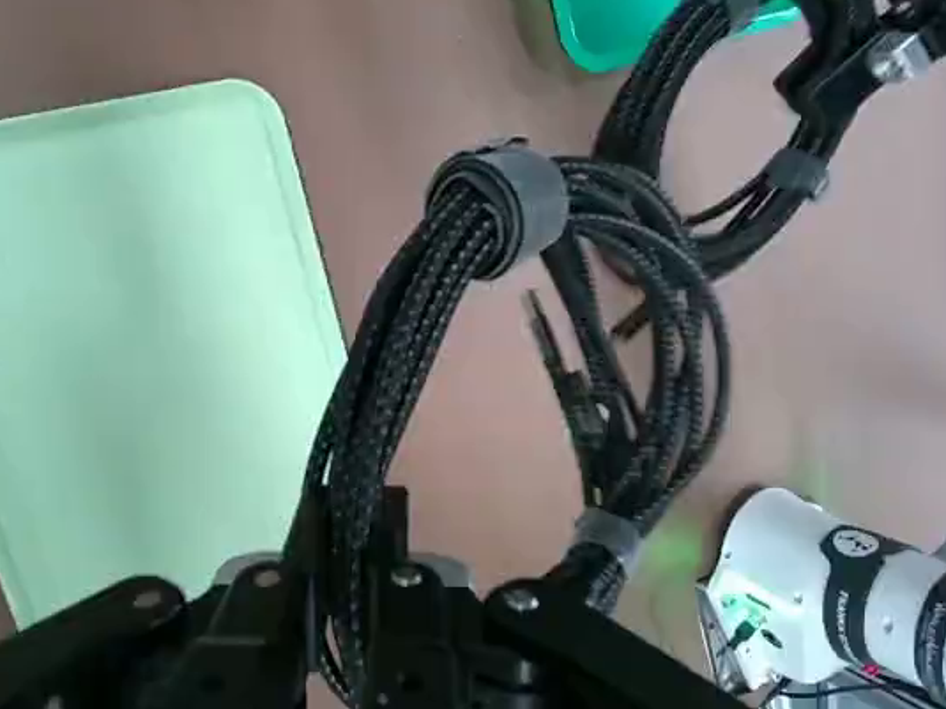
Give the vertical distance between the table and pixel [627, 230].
Pixel [627, 230] is 360 millimeters above the table.
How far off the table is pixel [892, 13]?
Pixel [892, 13] is 282 millimeters above the table.
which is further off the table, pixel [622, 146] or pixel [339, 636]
Of pixel [622, 146] and pixel [339, 636], pixel [339, 636] is higher.
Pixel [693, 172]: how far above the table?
Measured up from the table, pixel [693, 172] is at 19 millimeters.
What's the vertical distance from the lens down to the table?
The lens's height over the table is 495 millimeters.
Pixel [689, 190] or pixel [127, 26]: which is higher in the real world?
Of pixel [689, 190] and pixel [127, 26], pixel [689, 190] is higher.
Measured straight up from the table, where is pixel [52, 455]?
Measured up from the table, pixel [52, 455] is at 0 millimeters.
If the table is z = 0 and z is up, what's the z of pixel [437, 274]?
Pixel [437, 274] is 363 millimeters above the table.
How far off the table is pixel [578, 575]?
Pixel [578, 575] is 360 millimeters above the table.
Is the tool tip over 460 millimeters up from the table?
No.
